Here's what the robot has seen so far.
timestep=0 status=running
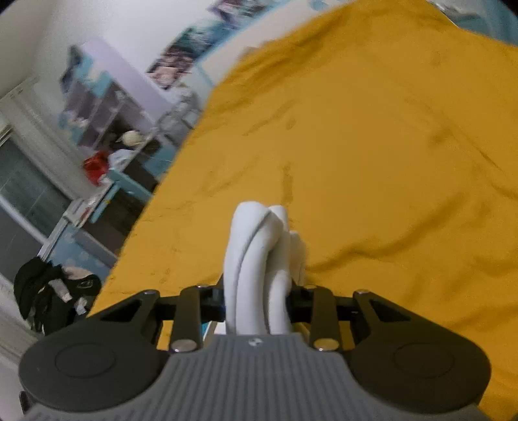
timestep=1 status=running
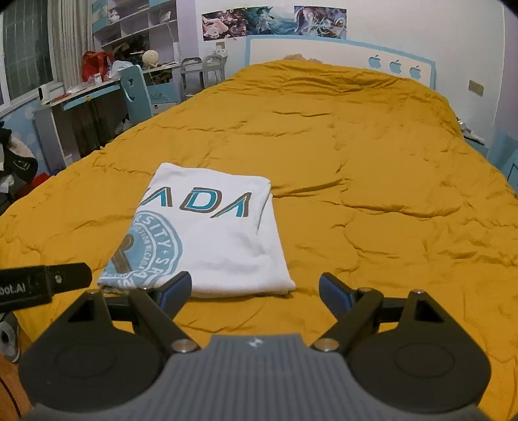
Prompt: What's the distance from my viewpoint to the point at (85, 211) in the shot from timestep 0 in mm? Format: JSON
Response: {"estimate_mm": 2026}

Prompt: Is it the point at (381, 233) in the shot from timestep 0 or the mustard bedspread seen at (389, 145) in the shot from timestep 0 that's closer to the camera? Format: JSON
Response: {"estimate": "point at (381, 233) in the shot from timestep 0"}

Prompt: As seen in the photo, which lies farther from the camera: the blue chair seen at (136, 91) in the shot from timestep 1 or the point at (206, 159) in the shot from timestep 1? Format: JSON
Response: {"estimate": "blue chair seen at (136, 91) in the shot from timestep 1"}

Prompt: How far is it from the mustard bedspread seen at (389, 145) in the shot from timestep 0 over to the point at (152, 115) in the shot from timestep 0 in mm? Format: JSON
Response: {"estimate_mm": 2085}

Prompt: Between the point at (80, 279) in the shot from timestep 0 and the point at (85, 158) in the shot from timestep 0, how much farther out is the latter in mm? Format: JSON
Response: {"estimate_mm": 616}

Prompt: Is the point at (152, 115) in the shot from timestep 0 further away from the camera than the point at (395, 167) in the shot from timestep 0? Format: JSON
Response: {"estimate": true}

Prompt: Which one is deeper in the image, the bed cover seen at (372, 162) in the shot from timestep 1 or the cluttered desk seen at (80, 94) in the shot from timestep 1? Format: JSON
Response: {"estimate": "cluttered desk"}

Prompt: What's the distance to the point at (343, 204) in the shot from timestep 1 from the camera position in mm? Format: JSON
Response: {"estimate_mm": 469}

